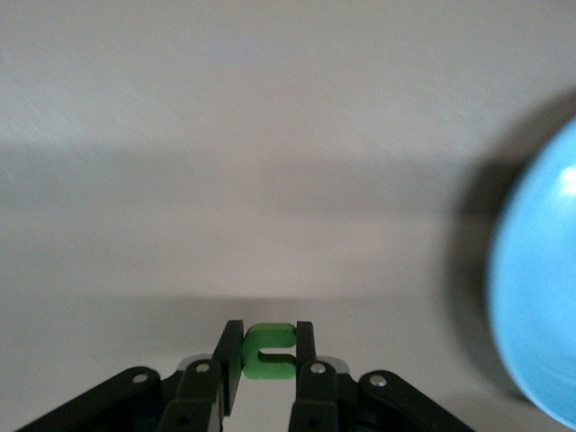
Operator: How far does the point at (211, 317) sit from the green letter near (253, 348)? No need to be exact. Don't use digits.
Robot: five centimetres
Operator: How far does the point at (414, 94) sit from the point at (445, 219)? No need to be exact. Don't use digits.
Robot: six centimetres
Operator: How far does the point at (316, 31) sit from the point at (535, 40)? No need to be exact. Don't use digits.
Robot: eleven centimetres
Operator: How far does the point at (40, 263) sit from the point at (209, 400)? No need to be exact. Don't use digits.
Robot: thirteen centimetres
Operator: I want to know how far the point at (445, 219) is from the camera. No need to be exact. Don't use digits.
Robot: eighteen centimetres
Operator: Work out how far the green letter near (253, 348) is from the camera's viewpoint. No need to be exact. Don't use digits.
Robot: fourteen centimetres
Operator: How far does the camera sit from the point at (40, 263)? No need to be exact. Don't use digits.
Robot: seventeen centimetres
Operator: What's the distance to the point at (316, 31) from the camera position? No need to be exact. Don't use digits.
Robot: sixteen centimetres
